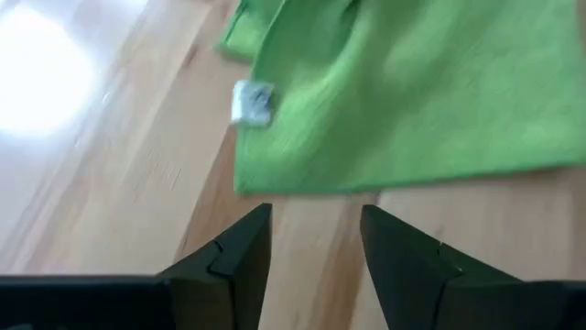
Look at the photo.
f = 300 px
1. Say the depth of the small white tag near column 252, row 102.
0.158 metres
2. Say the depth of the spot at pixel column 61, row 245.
0.142 metres
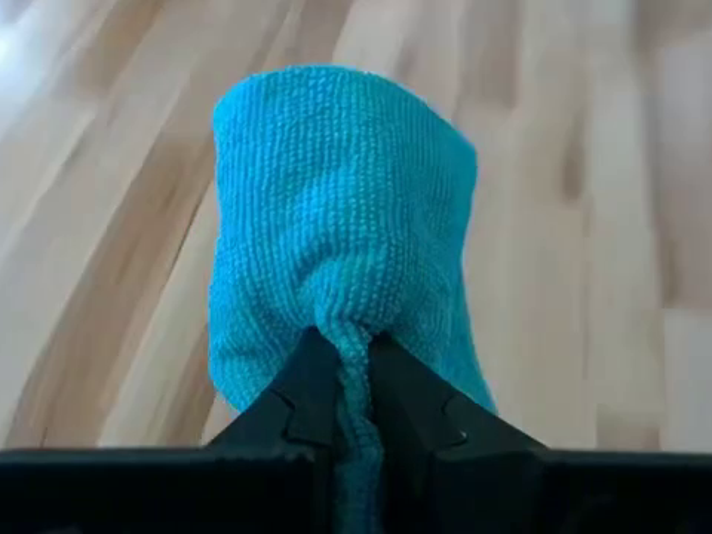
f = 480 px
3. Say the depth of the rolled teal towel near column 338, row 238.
0.105 metres
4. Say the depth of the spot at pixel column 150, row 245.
0.235 metres
